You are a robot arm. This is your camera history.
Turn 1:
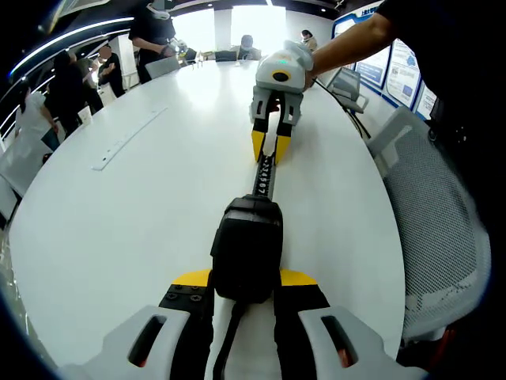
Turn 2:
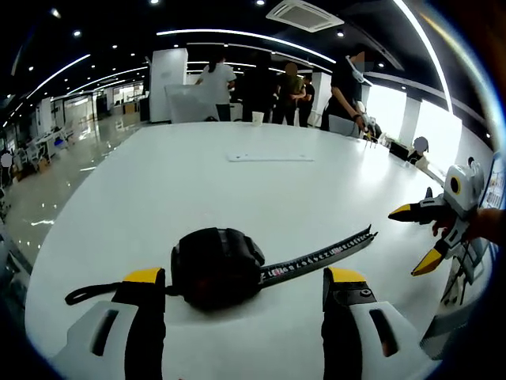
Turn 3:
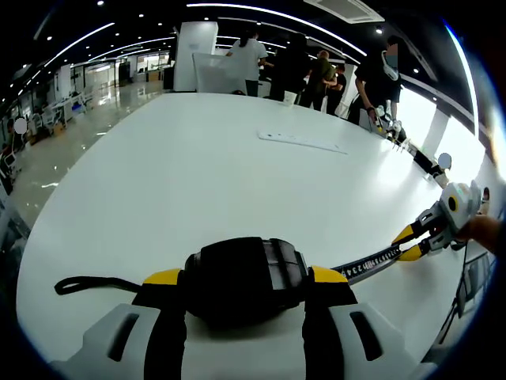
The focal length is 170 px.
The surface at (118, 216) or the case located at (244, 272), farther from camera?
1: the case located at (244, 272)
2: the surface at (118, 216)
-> 2
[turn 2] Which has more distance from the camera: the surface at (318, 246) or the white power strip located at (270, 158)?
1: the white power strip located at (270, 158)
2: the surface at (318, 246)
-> 1
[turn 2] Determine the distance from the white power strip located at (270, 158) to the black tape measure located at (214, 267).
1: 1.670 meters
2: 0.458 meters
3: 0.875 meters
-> 2
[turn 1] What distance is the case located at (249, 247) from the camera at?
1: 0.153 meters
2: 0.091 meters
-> 2
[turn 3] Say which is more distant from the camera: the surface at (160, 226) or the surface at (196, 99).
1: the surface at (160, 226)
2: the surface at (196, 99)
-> 2
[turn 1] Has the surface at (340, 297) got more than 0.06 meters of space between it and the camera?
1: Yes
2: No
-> 1
